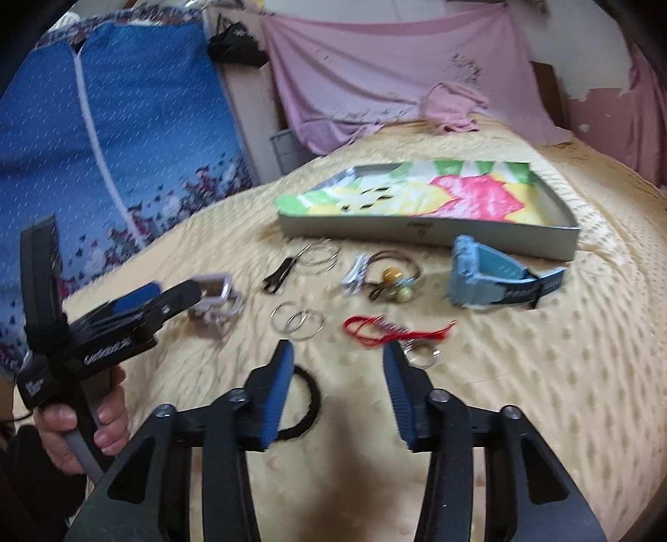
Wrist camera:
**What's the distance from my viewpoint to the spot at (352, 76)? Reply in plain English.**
Its depth is about 1194 millimeters.

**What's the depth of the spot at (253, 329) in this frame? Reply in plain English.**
I'd say 200 millimeters.

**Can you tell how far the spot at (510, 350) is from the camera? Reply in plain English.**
125 millimeters from the camera.

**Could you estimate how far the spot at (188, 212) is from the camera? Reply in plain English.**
Roughly 902 millimeters from the viewpoint.

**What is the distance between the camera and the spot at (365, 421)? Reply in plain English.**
Roughly 116 millimeters from the viewpoint.

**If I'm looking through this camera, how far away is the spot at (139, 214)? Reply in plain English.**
713 millimeters, roughly.

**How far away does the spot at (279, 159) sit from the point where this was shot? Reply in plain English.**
Looks like 1478 millimeters.

